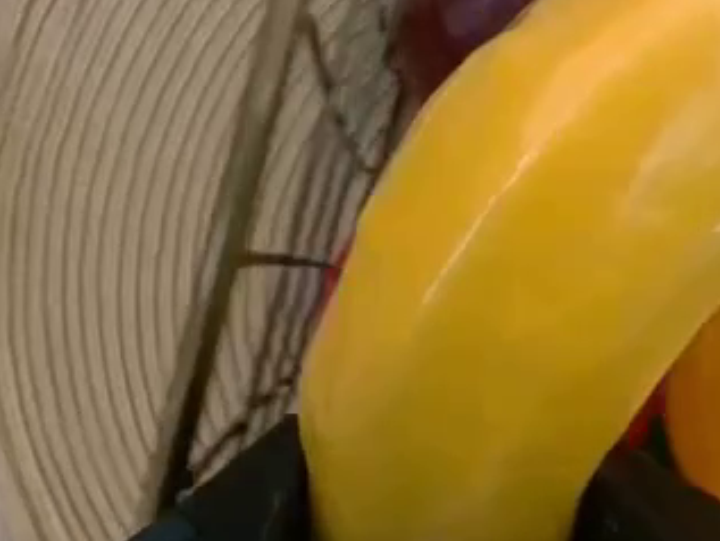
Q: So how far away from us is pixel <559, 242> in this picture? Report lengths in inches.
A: roughly 2.9 in
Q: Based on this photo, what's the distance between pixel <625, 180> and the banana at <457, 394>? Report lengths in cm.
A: roughly 2.7 cm
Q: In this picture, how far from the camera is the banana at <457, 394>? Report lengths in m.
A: roughly 0.078 m
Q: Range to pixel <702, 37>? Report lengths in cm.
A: roughly 7.0 cm
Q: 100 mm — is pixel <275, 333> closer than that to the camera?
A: no
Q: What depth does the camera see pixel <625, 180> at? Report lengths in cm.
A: roughly 7.2 cm
